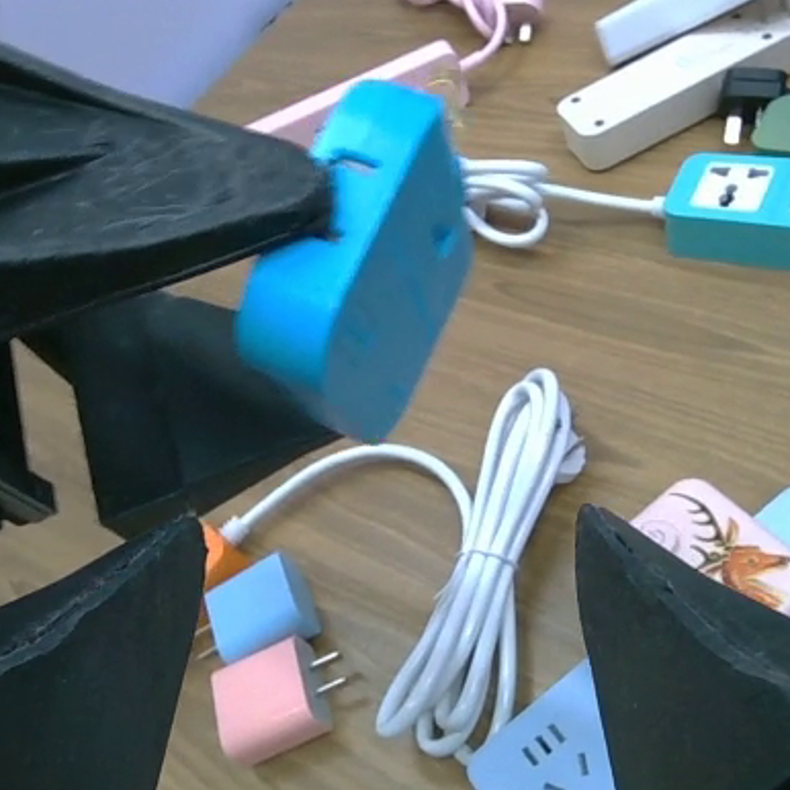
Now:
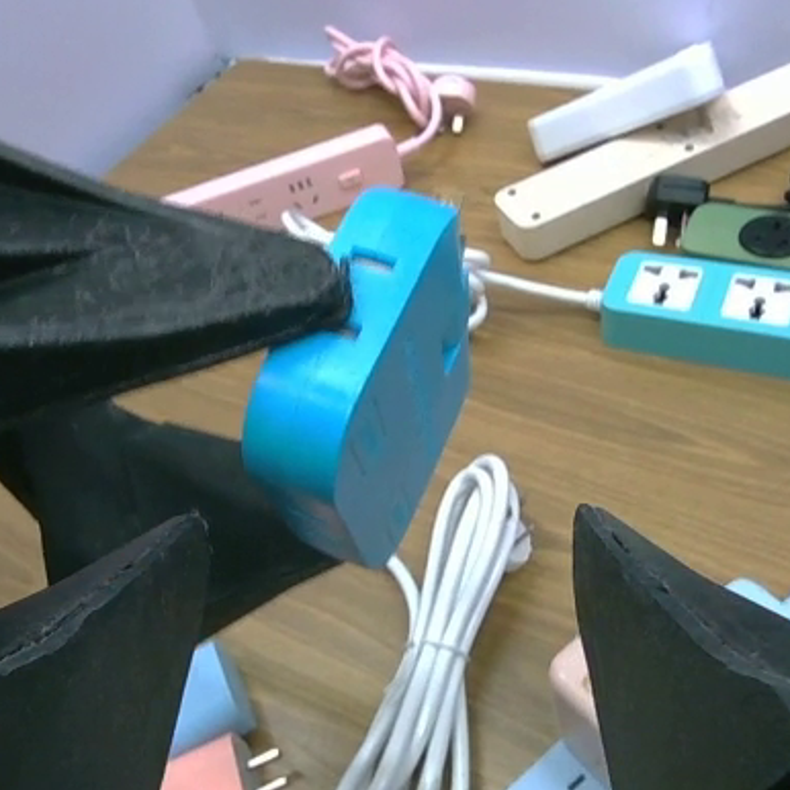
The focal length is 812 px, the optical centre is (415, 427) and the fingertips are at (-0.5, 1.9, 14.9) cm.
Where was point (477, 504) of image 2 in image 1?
[527, 417]
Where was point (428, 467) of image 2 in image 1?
[421, 357]
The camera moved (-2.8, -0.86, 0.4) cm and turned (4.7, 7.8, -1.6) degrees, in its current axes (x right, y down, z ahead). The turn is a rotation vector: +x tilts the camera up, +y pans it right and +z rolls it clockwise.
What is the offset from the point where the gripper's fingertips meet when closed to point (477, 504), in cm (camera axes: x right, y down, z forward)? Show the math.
Same point in image 1: (527, 417)
Lens distortion: small
Corrected for the turn = (527, 417) rotated by (-4.7, -7.8, 1.6) degrees = (415, 485)
Shift in x = 415 - 477 = -62 px
Pixels from centre = 415 - 415 = 0 px
Depth = (focal length · move right - pixels from centre · move ahead) / shift = (812 · (-2.8) - 0 · 0.4) / (-62) = (-2273.6 - 0) / (-62) = -2273.6 / (-62) = 36.7 cm
Right of the camera = (x - centre x) · depth / focal length = (477 - 415) · 36.7 / 812 = 2.8 cm
Down from the camera = (y - centre y) · depth / focal length = (504 - 427) · 36.7 / 812 = 3.5 cm
From the fingertips = (right, down, depth) - fingertips = (2.8, 3.5, 36.7) - (-0.5, 1.9, 14.9) = (3.3, 1.6, 21.8) cm
Is that point where the fingertips would close? no
